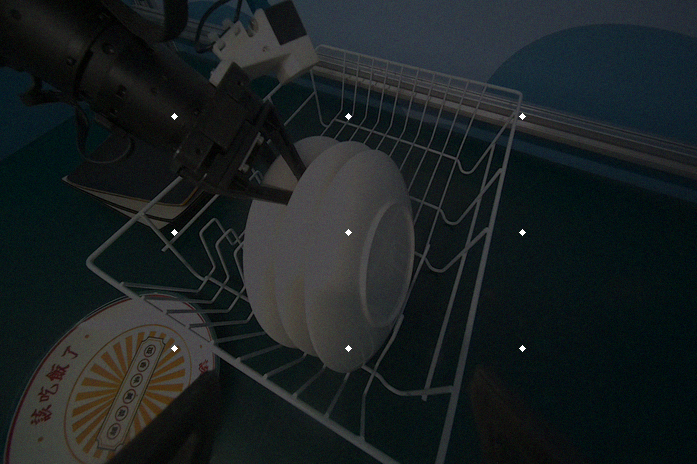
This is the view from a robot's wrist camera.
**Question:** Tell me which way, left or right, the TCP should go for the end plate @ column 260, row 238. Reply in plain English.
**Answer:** Left, that's it.

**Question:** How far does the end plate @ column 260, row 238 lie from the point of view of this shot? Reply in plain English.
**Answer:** It's roughly 203 millimetres from the lens.

